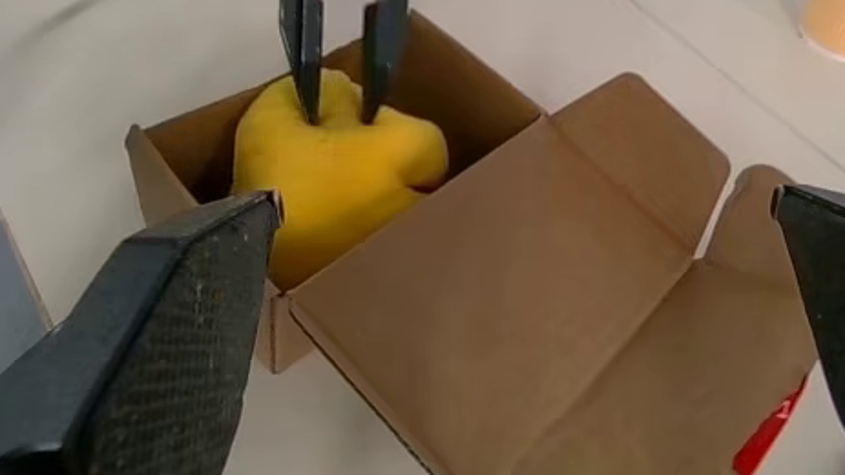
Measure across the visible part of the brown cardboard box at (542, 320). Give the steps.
Real size ≈ 13.7 cm
Edges: (382, 230), (748, 436)
Apparent size = √((748 − 382)² + (436 − 230)²) = 420 px
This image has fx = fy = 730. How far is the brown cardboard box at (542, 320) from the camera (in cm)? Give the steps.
Depth = focal length × real size ÷ apparent size = 730 × 13.7 ÷ 420 = 23.8 cm
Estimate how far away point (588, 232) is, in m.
0.28
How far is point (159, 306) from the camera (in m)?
0.07
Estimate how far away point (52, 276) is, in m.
0.28
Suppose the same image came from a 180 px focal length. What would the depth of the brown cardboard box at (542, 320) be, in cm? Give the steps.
Depth = focal length × real size ÷ apparent size = 180 × 13.7 ÷ 420 = 5.9 cm
